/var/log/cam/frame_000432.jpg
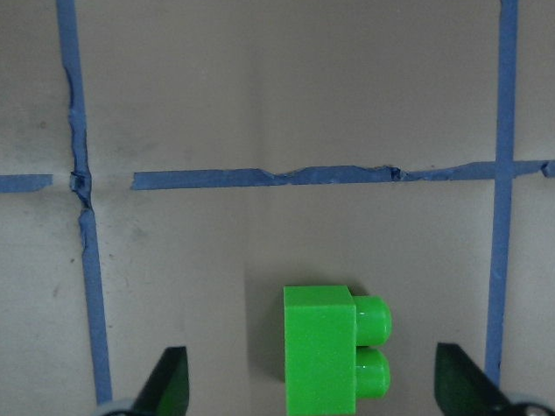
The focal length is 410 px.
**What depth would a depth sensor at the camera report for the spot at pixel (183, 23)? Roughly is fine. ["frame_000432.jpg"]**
0.22 metres, roughly.

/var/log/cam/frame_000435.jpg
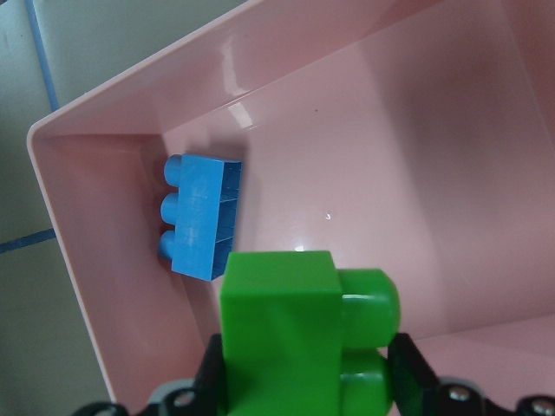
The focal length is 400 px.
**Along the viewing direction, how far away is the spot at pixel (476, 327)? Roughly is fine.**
Looks like 0.28 metres.

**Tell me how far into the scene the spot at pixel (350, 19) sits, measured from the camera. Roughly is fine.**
About 0.25 metres from the camera.

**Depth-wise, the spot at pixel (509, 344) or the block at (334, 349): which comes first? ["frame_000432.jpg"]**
The block at (334, 349) is closest.

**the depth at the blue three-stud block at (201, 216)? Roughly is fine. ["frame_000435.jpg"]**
About 0.31 metres from the camera.

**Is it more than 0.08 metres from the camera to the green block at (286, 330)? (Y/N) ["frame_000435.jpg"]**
Y

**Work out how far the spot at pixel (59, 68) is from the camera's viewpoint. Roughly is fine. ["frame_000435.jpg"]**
Depth: 0.39 metres.

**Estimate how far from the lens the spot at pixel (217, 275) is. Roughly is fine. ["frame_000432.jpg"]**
0.24 metres or so.

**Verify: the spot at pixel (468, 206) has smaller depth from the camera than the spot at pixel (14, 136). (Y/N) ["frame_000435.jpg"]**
Y

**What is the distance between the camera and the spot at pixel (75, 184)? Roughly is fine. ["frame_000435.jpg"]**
It's 0.29 metres away.

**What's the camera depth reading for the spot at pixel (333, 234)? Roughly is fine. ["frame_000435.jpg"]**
Estimated at 0.31 metres.

